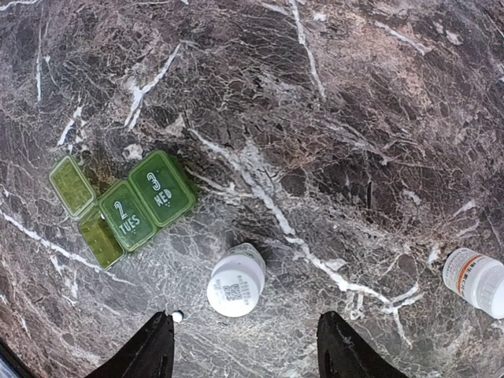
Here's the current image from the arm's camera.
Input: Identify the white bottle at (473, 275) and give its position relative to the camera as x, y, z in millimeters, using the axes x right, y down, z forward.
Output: (140, 52, 119)
